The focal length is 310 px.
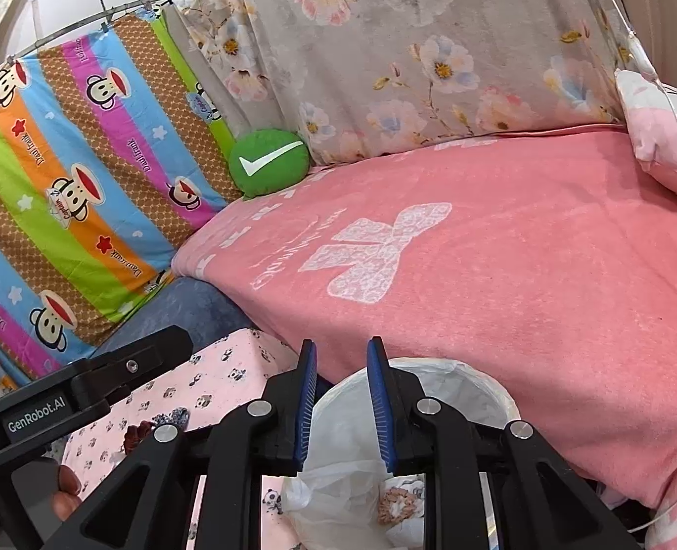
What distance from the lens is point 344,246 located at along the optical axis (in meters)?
0.565

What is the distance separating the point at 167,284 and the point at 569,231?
125.6cm

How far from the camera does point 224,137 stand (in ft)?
3.854

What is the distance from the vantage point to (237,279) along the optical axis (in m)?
0.665

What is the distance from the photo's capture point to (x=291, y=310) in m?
0.500

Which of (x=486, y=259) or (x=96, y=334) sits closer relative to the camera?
(x=486, y=259)

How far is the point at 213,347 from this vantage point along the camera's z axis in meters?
0.563

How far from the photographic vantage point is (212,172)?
3.801ft

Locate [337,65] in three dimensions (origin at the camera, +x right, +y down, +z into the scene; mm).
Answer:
(-5, -658, 799)

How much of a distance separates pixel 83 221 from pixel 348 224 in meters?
0.913

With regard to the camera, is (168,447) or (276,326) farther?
(276,326)

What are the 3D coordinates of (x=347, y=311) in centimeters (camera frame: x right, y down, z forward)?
(1.3, 5.0, 41.7)

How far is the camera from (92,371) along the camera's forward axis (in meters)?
0.072

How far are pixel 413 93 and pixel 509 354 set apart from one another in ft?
2.539

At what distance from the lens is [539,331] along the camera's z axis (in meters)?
0.256

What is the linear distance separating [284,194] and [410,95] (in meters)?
0.549

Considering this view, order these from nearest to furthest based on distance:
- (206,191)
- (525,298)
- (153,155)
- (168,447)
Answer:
(168,447)
(525,298)
(153,155)
(206,191)

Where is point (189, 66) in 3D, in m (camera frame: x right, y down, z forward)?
(-0.633, -0.884, 0.963)

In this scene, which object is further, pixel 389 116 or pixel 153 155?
pixel 153 155

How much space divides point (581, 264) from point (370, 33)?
788 mm

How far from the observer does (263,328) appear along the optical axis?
28.71 inches

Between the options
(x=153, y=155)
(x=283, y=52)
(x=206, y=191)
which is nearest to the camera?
(x=283, y=52)

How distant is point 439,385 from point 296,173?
1.061 m
